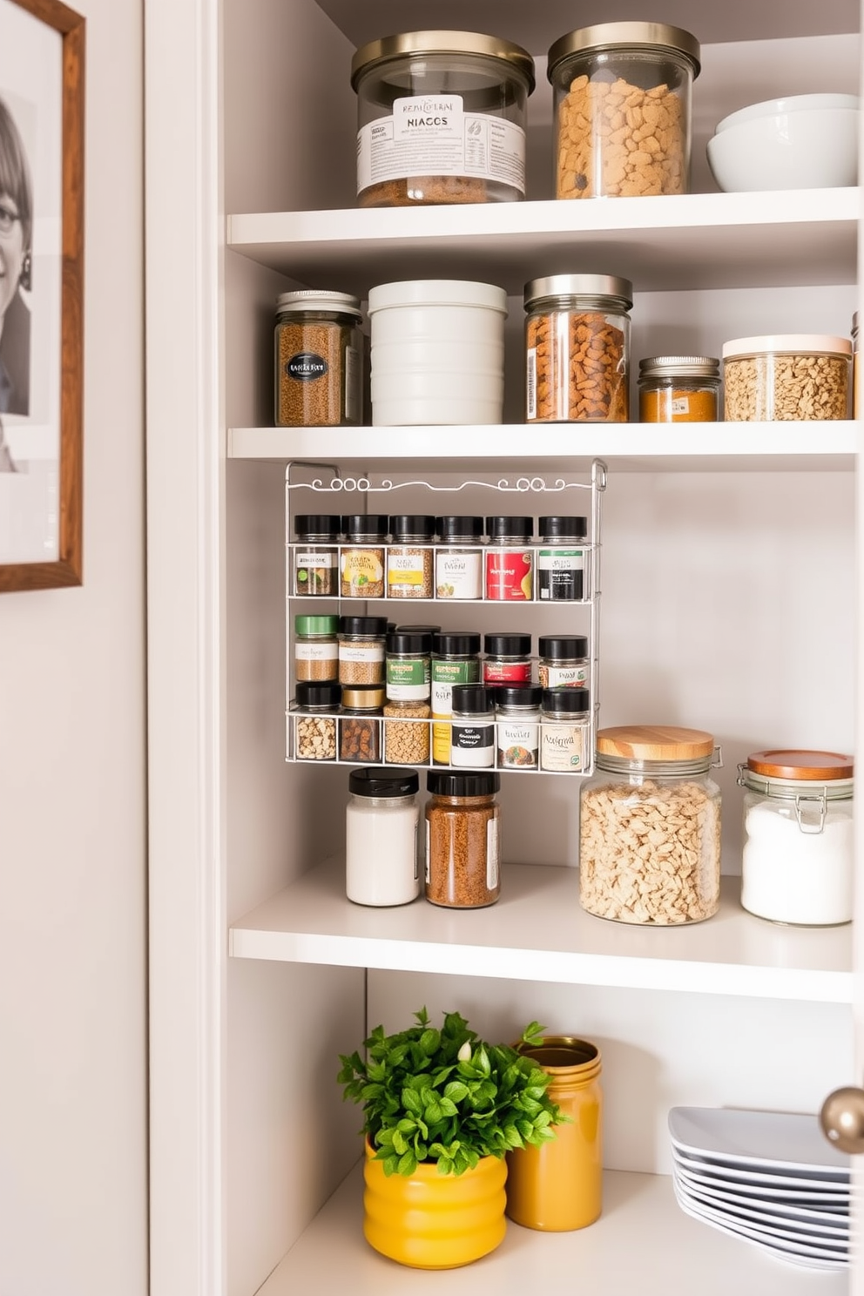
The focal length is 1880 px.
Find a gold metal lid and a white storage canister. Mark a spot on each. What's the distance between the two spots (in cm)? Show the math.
Gold metal lid: pixel (442, 48), depth: about 150.3 cm
White storage canister: pixel (798, 836), depth: about 155.7 cm
Gap across the image: about 69.9 cm
Depth gap = 155.7 - 150.3 = 5.4 cm
Distance = sqrt(gap across the image^2 + depth gap^2) = sqrt(69.9^2 + 5.4^2) = 70.1 cm
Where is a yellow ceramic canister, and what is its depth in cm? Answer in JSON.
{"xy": [574, 1147], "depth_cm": 168.5}
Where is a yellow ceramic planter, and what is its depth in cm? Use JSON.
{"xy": [434, 1213], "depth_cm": 161.4}
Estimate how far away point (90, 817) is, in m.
1.43
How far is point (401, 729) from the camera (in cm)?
157.1
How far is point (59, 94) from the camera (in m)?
1.33
